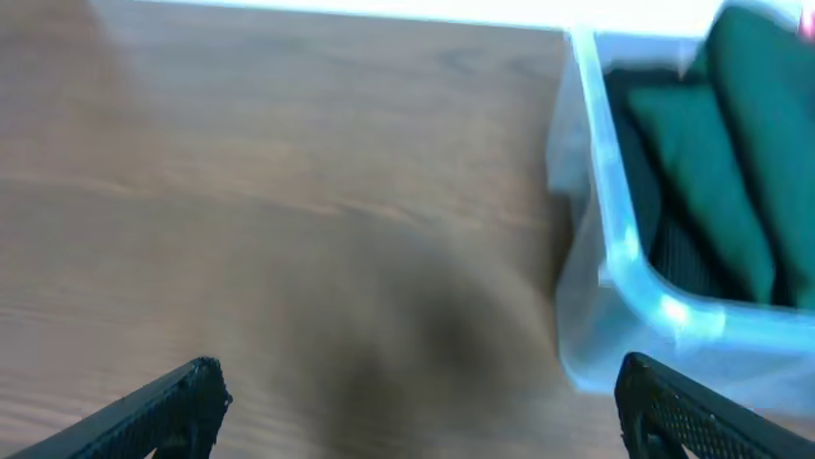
<question>How far left or right should I steer the arm to line up with the container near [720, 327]?</question>
<answer>Right by 0.110 m</answer>
<question>Still short of the container after the jaws advance 0.02 m straight ahead? Reply YES or NO.</question>
<answer>YES</answer>
